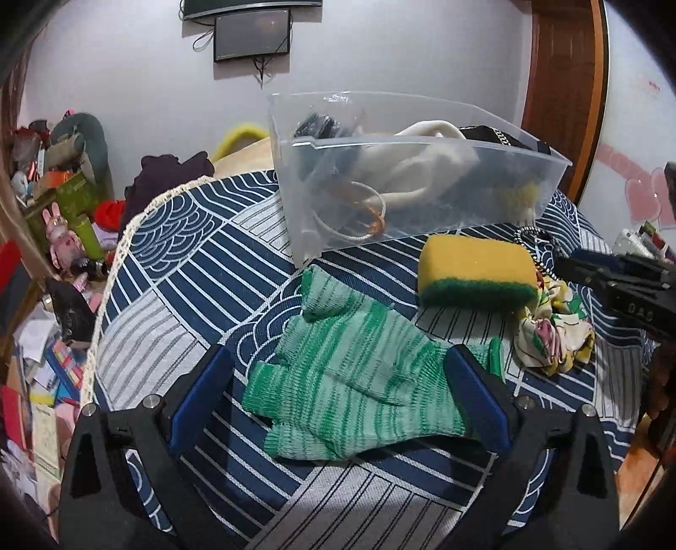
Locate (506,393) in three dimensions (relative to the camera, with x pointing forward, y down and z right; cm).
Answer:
(6.8, 4.0, 5.6)

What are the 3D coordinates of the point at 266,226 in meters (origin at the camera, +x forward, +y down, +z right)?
(0.179, -0.033, -0.052)

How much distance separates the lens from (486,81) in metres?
1.310

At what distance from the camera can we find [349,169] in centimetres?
11.7

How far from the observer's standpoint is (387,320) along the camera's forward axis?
107mm

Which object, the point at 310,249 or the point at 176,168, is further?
the point at 176,168

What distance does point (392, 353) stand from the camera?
0.327 ft

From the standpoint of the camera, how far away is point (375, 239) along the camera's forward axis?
0.165 meters

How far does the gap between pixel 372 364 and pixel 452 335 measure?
0.188 feet

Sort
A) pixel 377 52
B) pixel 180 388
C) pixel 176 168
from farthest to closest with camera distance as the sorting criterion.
pixel 377 52 > pixel 176 168 > pixel 180 388

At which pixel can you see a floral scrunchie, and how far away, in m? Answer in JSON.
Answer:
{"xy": [554, 326], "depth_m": 0.107}

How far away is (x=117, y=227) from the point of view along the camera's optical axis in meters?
0.659

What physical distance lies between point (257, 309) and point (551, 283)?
0.191 m

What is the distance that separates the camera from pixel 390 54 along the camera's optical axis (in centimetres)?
111.5

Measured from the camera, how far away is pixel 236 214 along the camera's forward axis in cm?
18.8

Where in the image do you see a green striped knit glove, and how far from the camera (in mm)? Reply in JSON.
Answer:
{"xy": [359, 372], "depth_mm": 95}

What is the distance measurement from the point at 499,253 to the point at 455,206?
58 millimetres

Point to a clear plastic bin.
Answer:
(406, 178)

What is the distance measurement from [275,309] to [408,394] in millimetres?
80

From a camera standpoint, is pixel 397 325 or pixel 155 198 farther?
pixel 155 198
